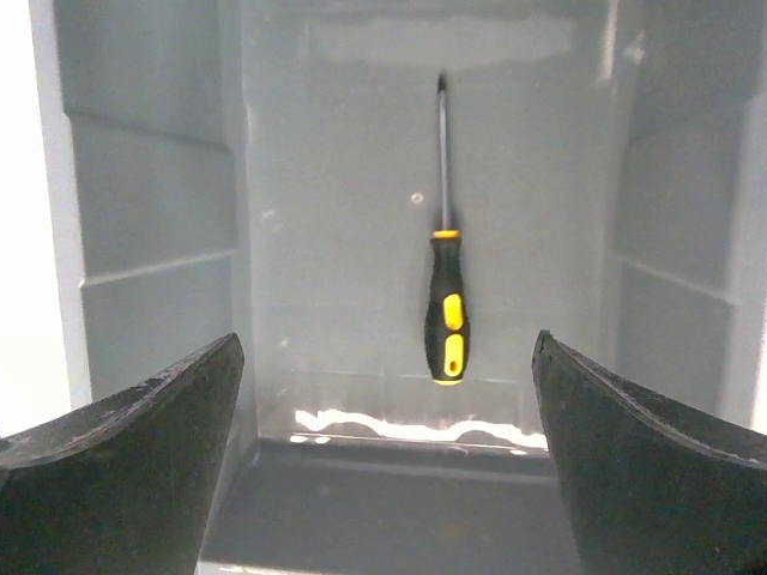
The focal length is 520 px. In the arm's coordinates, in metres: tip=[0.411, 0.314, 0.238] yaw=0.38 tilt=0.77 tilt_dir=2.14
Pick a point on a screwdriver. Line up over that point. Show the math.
Screwdriver: at (445, 314)
Going straight down, the gripper lands at: (439, 274)
Gap right in the image ~ 0.005 m
Gap up in the image ~ -0.026 m
Image right, in the arm's axes = (cos(yaw), sin(yaw)) = (cos(0.38), sin(0.38)) = (0.929, 0.371)
Image up, in the arm's axes = (-sin(yaw), cos(yaw)) = (-0.371, 0.929)
Move = gap right * image right + gap up * image up = 0.005 * (0.929, 0.371) + (-0.026) * (-0.371, 0.929) = (0.014, -0.022) m
Target = tip + move = (0.411, 0.314) + (0.014, -0.022) = (0.425, 0.292) m
Length of the move = sqrt(0.014**2 + (-0.022)**2) = 0.026 m
Lined up before the move (within 0.02 m)? 0.026 >= 0.02, so no
